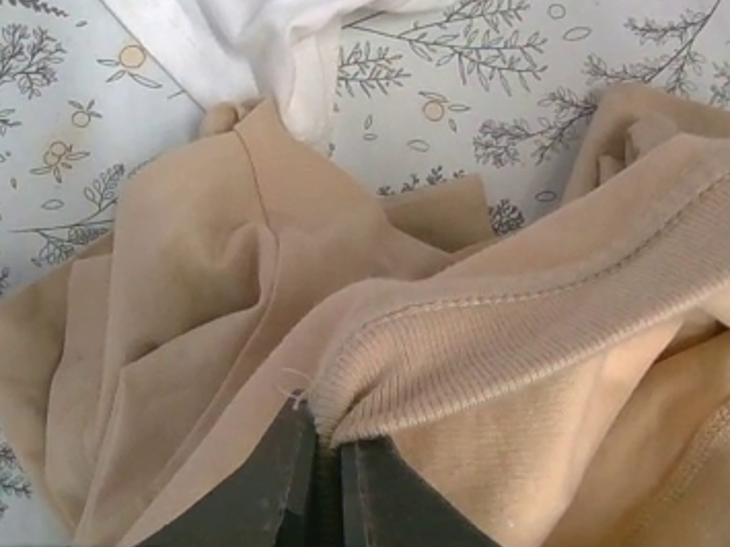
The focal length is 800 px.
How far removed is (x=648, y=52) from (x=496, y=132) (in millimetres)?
70

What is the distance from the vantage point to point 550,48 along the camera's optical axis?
305mm

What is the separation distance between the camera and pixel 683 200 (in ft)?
0.469

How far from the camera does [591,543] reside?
0.199m

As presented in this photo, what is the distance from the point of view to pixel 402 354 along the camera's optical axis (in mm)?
125

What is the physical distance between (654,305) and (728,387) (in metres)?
0.081

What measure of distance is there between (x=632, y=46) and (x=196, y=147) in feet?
0.576

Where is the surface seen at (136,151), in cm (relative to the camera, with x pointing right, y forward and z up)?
(-7.8, 27.3, 4.2)

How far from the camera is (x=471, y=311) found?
13.0 centimetres

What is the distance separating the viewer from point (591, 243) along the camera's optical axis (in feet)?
0.475

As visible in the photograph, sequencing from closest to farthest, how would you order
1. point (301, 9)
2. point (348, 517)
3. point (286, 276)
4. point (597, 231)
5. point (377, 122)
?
point (348, 517) < point (597, 231) < point (286, 276) < point (301, 9) < point (377, 122)

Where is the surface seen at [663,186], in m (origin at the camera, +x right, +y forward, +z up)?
(0.054, 0.149, 0.016)

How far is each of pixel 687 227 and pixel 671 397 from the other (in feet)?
0.238

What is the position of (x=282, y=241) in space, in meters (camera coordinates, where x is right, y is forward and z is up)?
(-0.023, 0.225, 0.009)

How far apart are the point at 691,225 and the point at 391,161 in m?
0.161

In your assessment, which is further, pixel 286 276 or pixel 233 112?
pixel 233 112

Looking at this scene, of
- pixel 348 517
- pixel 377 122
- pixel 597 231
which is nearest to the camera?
pixel 348 517

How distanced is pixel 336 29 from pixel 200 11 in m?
0.047

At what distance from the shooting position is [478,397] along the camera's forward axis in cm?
12.3

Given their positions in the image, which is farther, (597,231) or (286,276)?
(286,276)

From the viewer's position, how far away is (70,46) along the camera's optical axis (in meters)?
0.271

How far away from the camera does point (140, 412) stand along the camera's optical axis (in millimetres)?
213

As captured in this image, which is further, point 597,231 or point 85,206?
point 85,206
